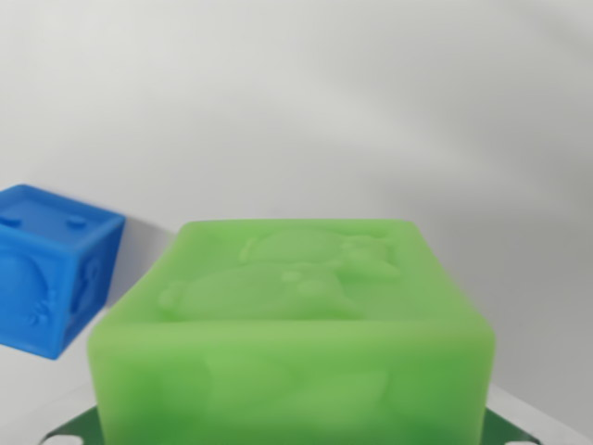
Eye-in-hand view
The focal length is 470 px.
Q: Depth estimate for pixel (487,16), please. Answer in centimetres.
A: 21.4 centimetres
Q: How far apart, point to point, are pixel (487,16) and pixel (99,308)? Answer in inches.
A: 9.3 inches
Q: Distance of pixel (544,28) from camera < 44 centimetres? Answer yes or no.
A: yes
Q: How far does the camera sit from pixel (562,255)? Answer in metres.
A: 0.246 metres
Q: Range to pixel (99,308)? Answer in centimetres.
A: 24.6 centimetres
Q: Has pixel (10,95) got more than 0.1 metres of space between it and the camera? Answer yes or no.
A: yes
